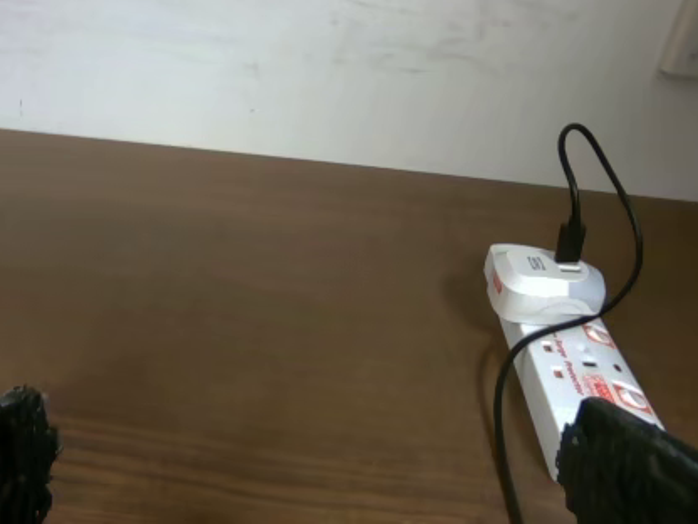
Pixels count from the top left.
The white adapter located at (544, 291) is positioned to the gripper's right.
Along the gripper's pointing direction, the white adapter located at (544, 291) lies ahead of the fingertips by 22.5 cm.
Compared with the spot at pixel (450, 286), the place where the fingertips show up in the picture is lower.
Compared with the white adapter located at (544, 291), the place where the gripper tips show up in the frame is lower.
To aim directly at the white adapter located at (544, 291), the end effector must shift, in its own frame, down.
